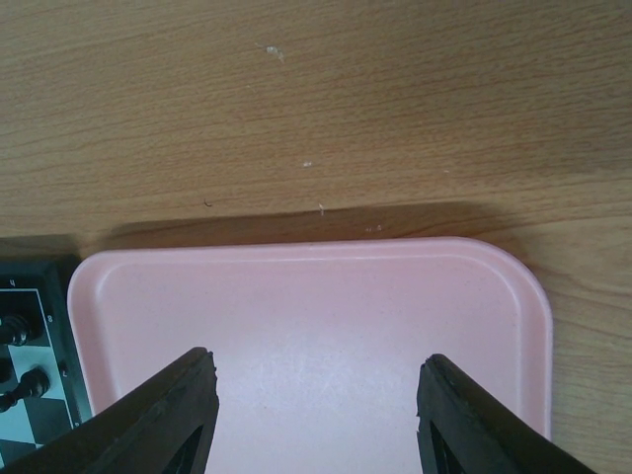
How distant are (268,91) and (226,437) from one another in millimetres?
174

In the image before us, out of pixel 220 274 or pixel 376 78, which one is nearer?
pixel 376 78

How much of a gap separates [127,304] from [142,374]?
0.133ft

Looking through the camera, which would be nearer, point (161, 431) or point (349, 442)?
point (161, 431)

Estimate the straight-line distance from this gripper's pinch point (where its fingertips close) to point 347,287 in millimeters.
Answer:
73

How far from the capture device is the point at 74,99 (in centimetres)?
18.7

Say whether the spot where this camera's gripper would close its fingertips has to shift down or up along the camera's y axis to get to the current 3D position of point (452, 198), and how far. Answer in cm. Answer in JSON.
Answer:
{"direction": "up", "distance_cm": 4.8}

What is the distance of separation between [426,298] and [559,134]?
0.077 meters

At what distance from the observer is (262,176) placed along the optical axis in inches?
6.61

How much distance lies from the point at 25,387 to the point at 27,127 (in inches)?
5.44

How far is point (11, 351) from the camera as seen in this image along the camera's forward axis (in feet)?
0.701

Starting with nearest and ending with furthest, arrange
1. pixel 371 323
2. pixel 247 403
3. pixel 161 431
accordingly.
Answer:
1. pixel 161 431
2. pixel 371 323
3. pixel 247 403

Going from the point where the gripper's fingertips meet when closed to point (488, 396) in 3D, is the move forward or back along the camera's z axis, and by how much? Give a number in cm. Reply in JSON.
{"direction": "back", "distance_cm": 2.7}

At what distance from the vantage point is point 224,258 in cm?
17.6

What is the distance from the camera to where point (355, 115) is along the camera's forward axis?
0.151 metres

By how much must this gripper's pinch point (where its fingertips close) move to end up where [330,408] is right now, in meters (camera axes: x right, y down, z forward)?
(0.005, 0.047, 0.086)

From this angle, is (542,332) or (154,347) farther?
(154,347)

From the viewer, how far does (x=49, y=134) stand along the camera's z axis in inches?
7.69

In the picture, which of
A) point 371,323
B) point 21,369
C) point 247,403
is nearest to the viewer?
point 371,323

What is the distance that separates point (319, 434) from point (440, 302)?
0.293 feet

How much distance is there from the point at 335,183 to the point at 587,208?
3.63 inches

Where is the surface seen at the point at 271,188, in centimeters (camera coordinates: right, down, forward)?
(-2.0, -2.1, 16.8)

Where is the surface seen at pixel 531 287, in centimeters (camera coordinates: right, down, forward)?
(7.5, 1.8, 13.5)

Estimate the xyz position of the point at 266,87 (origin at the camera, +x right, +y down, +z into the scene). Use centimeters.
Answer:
(-2.1, -6.1, 15.9)

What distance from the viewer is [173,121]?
0.571 feet

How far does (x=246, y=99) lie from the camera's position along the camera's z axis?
162 mm

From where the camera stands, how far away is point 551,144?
0.443 feet
